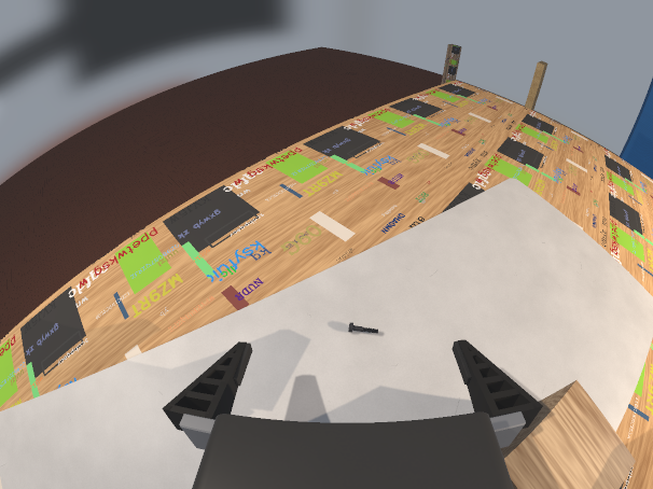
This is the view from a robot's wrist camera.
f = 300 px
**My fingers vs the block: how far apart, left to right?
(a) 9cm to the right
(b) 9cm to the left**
a

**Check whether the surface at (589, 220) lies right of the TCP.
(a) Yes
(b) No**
a

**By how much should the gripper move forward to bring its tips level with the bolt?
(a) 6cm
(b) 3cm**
b

